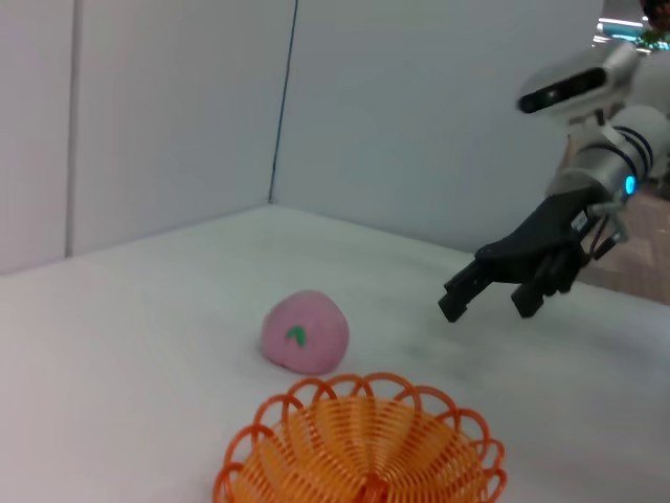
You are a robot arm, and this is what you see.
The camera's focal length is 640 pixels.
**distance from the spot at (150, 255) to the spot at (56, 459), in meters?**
0.320

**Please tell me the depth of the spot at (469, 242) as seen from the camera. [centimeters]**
80.2

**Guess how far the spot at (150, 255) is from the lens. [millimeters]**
622

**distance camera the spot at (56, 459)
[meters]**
0.321

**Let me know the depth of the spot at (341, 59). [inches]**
31.3

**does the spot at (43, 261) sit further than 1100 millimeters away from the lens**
nope

